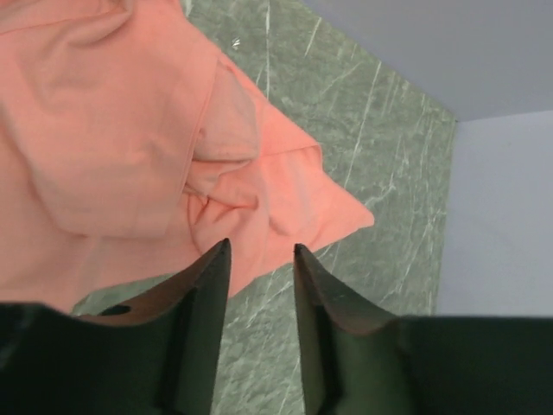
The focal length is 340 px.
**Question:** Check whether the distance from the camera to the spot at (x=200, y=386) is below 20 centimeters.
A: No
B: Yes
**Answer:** B

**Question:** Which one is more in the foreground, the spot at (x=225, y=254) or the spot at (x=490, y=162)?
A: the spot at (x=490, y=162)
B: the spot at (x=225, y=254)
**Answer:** B

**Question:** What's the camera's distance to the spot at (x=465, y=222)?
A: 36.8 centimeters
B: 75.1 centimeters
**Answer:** B

